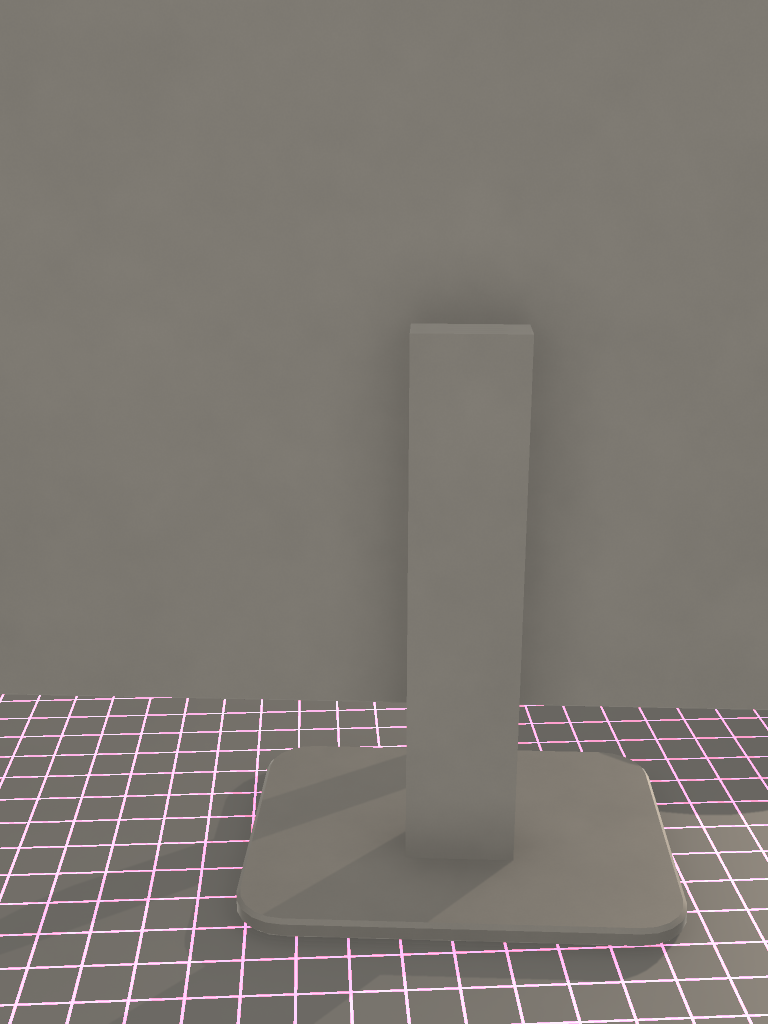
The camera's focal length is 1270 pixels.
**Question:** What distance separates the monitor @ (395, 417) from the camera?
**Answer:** 60.2 cm.

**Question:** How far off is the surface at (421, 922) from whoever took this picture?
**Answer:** 59.8 cm.

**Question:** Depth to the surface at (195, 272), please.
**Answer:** 58.4 cm.

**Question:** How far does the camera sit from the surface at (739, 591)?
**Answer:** 62.3 cm.

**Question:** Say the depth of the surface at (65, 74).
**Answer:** 55.9 cm.

